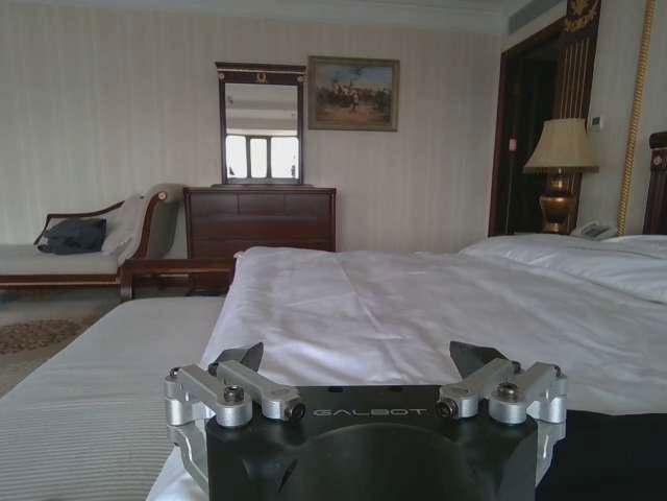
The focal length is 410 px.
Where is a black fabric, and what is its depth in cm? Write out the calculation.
Location: (75, 235)
Endpoints: (45, 236), (104, 236)
Span in the image = 104 - 45 = 59 px
Real span ≈ 39.8 cm
Depth = focal length * real span / span in the image = 410 * 39.8 / 59 = 276.6 cm
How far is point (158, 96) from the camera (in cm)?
333.3
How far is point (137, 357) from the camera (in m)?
1.075
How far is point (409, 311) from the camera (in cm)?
91.3
